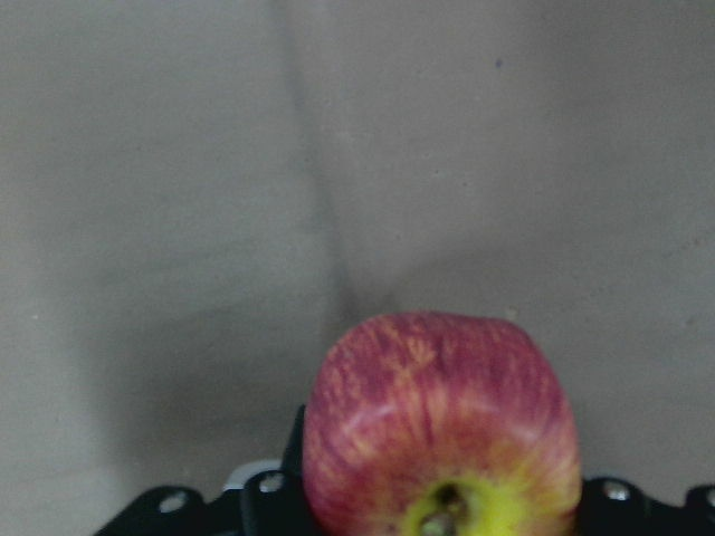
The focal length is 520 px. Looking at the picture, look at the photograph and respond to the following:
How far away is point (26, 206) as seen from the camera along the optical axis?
0.16 meters

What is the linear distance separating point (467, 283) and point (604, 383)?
0.185 feet

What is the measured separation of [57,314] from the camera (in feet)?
0.55

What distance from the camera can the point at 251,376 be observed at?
170 mm

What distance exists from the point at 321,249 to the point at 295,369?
40 mm

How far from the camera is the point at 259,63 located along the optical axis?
0.15 metres

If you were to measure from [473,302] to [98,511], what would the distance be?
14.8 cm

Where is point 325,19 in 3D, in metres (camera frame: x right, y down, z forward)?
(-0.012, -0.072, 0.150)

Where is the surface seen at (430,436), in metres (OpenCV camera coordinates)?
(0.012, 0.033, 0.103)

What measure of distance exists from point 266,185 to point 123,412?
91mm

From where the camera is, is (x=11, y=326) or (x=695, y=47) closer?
(x=695, y=47)

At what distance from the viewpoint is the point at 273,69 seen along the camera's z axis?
0.502 ft

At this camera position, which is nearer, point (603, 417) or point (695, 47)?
point (695, 47)

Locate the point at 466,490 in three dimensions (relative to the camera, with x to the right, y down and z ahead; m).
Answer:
(0.020, 0.045, 0.106)

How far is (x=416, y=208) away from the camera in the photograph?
0.16 meters

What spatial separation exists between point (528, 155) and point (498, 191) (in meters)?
0.01

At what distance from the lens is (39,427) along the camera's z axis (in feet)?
0.58

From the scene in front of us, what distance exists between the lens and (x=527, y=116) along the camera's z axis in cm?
15.4

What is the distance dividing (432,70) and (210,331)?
0.11m

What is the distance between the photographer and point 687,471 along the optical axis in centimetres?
17.4
